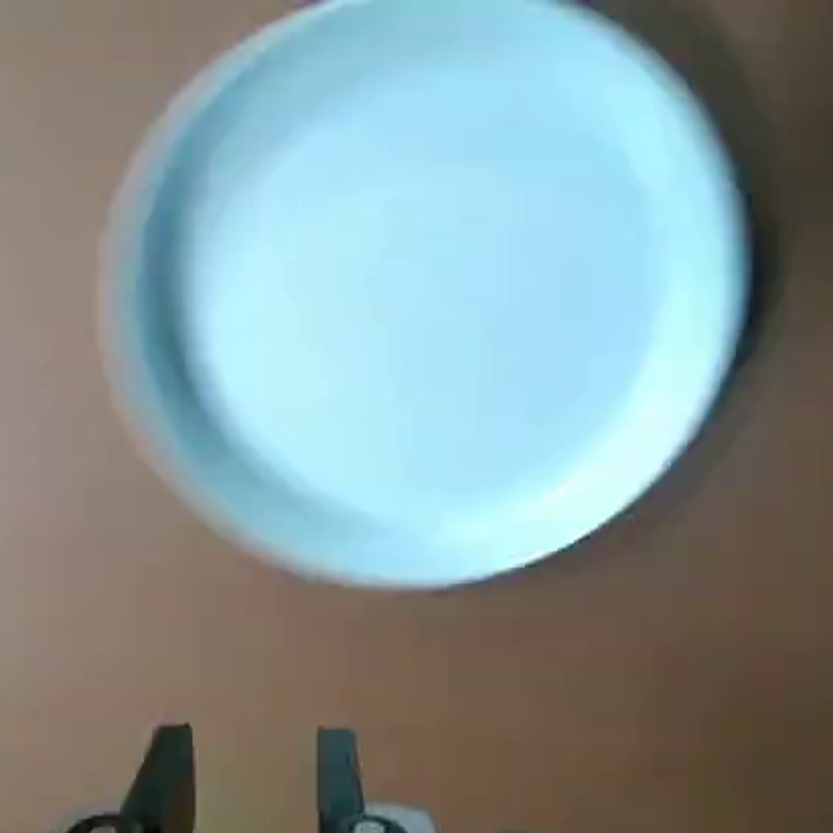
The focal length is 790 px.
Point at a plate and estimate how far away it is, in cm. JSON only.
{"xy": [432, 282], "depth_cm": 24.0}
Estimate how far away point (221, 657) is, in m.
0.32
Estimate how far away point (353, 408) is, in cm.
26.2
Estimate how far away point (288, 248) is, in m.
0.24
